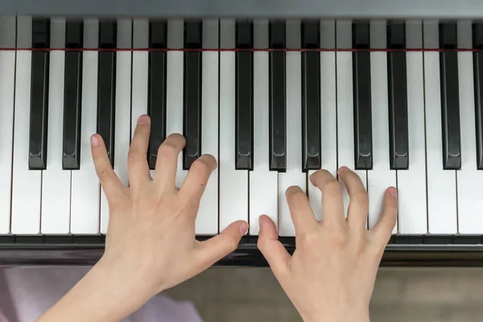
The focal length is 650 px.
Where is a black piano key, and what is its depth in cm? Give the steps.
Location: (39, 94)
Opposite edges: (38, 168), (41, 18)
Apparent size = sqrt((41 - 38)^2 + (168 - 18)^2) = 150 px
True size ≈ 11.6 cm
Depth = focal length * true size / apparent size = 650 * 11.6 / 150 = 50.3 cm
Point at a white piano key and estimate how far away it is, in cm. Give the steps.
Location: (21, 143)
Opposite edges: (22, 18), (26, 233)
Apparent size = sqrt((26 - 22)^2 + (233 - 18)^2) = 215 px
True size ≈ 16.9 cm
Depth = focal length * true size / apparent size = 650 * 16.9 / 215 = 51.1 cm
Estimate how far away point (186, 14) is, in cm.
45.9
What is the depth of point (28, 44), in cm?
50.0
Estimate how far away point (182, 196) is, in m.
0.485
